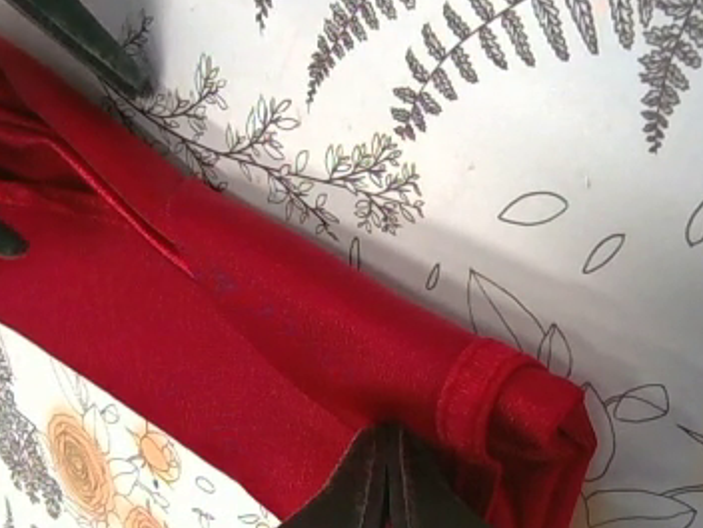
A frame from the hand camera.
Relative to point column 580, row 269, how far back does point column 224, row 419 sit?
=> Around 6.2 cm, I think.
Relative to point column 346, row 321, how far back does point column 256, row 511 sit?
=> Around 6.0 cm, I think.
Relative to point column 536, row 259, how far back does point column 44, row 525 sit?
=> Around 17.9 cm, I think.
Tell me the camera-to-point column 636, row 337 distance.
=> I'd say 11.6 cm.
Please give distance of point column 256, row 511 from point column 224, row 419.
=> About 3.3 cm apart.
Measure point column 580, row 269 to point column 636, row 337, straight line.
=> I'd say 1.3 cm.
